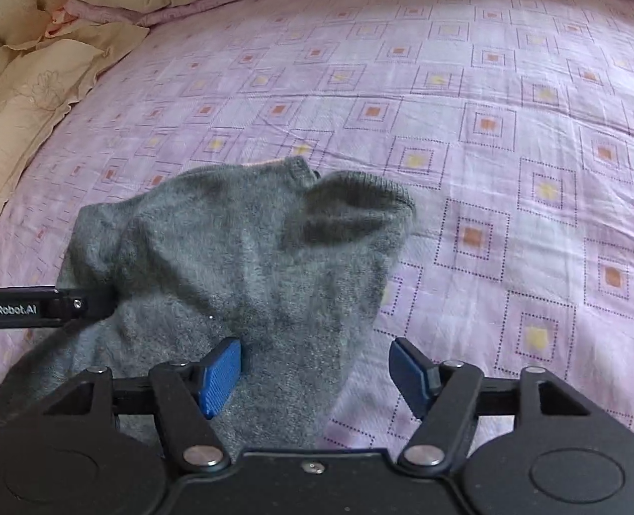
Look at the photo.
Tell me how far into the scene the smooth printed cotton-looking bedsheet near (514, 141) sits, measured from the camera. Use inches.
7.8
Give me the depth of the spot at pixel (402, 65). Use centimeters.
26.5
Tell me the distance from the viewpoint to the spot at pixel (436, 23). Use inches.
11.2
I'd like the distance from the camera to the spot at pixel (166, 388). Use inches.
3.1
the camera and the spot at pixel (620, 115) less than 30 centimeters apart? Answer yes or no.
Yes
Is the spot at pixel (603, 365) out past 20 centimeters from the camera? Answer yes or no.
No
